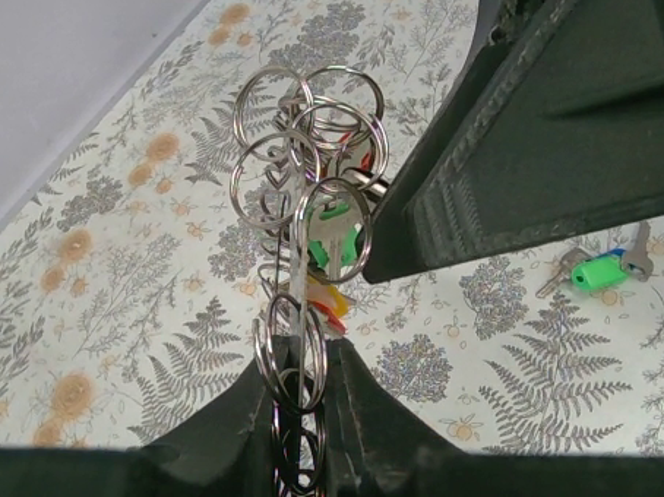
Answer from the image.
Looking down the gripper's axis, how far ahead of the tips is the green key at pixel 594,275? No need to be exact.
About 199 mm.

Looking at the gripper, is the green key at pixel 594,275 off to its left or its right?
Right.

